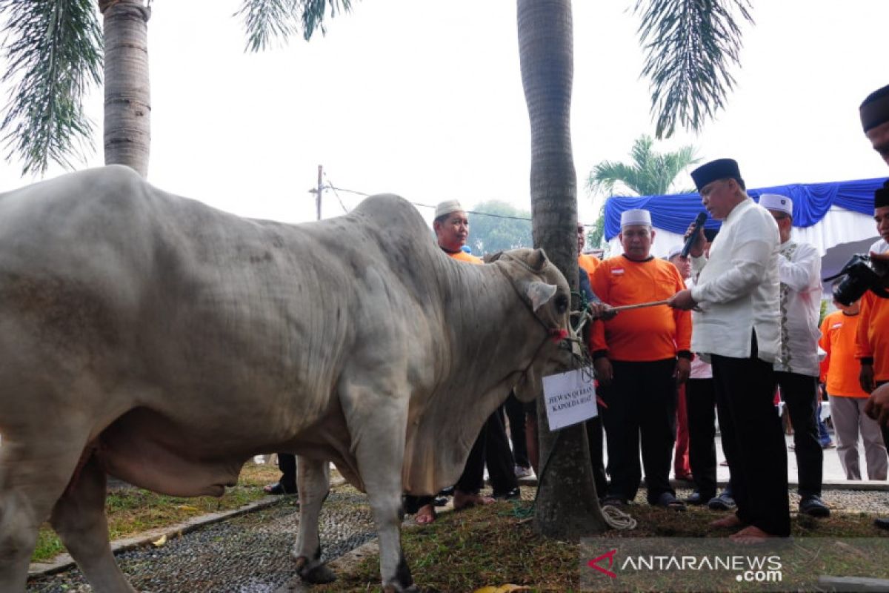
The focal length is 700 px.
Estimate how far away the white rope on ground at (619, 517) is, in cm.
429.7
